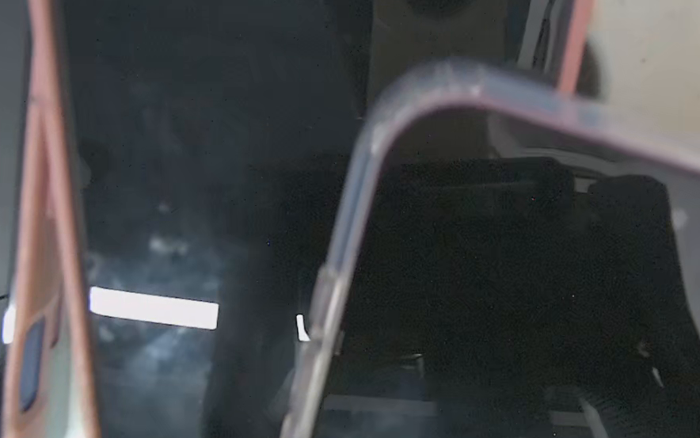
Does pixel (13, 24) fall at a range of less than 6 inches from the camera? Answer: Yes.
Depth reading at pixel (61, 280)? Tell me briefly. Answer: Roughly 5.4 inches from the viewpoint.
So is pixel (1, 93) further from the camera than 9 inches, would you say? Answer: No.
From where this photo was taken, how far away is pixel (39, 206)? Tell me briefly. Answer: It's about 5.0 inches away.
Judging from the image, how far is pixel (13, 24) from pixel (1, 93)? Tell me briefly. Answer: Estimated: 0.5 inches.
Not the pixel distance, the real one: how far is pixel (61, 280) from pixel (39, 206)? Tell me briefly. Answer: roughly 0.7 inches
